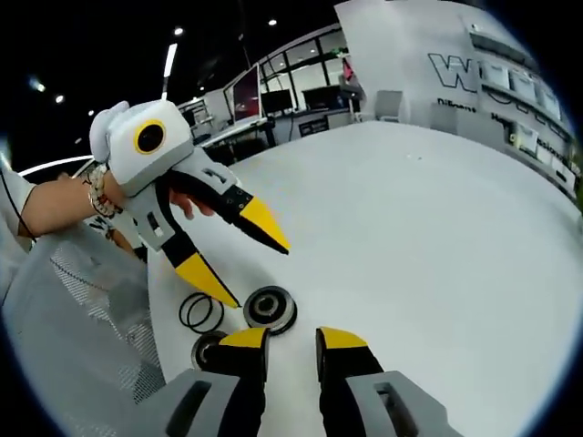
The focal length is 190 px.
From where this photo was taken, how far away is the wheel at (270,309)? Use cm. About 14.2 centimetres.
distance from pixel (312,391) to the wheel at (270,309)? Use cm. 7.3 centimetres or so.
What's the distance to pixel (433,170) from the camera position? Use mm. About 314 millimetres from the camera.
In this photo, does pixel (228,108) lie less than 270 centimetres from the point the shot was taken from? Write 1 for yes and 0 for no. 0
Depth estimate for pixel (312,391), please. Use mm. 100 millimetres from the camera.
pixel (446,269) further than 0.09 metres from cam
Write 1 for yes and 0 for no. 1
